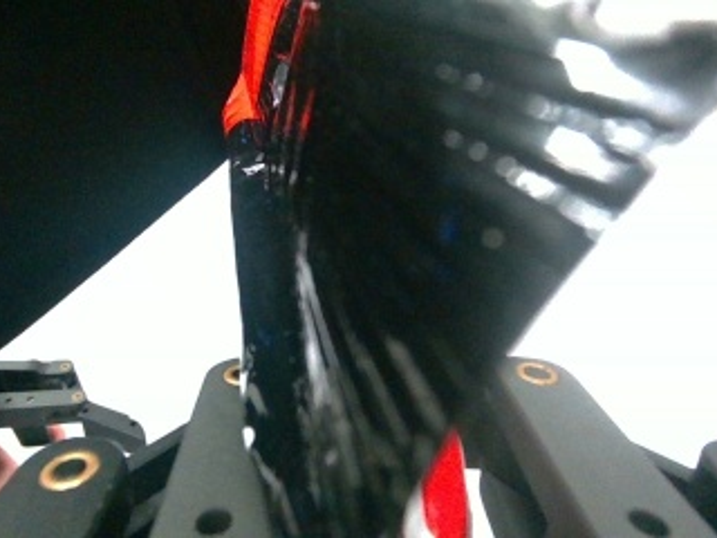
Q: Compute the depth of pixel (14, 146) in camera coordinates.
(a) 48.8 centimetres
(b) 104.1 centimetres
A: (b) 104.1 centimetres
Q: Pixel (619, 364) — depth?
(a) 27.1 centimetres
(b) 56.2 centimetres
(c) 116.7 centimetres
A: (a) 27.1 centimetres
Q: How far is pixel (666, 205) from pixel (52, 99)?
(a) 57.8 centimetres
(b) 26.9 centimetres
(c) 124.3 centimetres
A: (c) 124.3 centimetres
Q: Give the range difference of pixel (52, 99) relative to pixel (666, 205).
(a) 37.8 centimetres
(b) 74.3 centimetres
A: (b) 74.3 centimetres
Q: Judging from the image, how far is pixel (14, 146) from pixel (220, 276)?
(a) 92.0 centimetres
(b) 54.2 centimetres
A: (a) 92.0 centimetres
